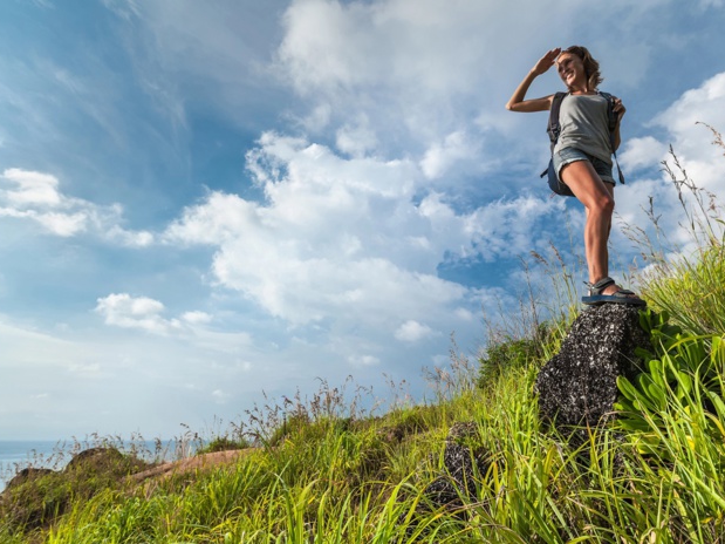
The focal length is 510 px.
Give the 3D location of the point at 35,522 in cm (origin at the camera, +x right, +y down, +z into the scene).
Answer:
(-395, 303, 621)

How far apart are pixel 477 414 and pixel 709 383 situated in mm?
1798

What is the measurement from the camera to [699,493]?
196cm

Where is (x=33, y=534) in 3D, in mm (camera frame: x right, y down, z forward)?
(-3410, 2716, 5322)

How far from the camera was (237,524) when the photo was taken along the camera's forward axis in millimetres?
3228

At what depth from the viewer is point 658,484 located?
2219 mm

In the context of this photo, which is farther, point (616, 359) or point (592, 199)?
point (592, 199)

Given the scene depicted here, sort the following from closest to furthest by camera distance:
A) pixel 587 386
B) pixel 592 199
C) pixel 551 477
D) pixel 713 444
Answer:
pixel 713 444
pixel 551 477
pixel 587 386
pixel 592 199

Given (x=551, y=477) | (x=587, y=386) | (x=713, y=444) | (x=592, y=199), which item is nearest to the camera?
(x=713, y=444)

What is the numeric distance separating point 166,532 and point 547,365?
118 inches

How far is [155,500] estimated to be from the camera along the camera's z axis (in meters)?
4.46

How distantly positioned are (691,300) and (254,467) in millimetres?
4092

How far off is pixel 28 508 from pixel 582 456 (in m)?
6.63

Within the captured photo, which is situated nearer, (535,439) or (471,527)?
(471,527)

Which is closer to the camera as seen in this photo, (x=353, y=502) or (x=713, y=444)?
(x=713, y=444)

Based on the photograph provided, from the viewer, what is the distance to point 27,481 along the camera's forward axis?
23.7ft

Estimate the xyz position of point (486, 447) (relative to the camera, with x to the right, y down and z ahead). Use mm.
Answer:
(863, 1217, 3511)

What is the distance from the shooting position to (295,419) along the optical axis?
6.59 m

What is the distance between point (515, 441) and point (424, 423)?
10.2ft

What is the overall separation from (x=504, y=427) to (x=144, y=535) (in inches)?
110

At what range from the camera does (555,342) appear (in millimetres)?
4798

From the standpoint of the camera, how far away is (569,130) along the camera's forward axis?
4082mm

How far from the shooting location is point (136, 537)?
386cm
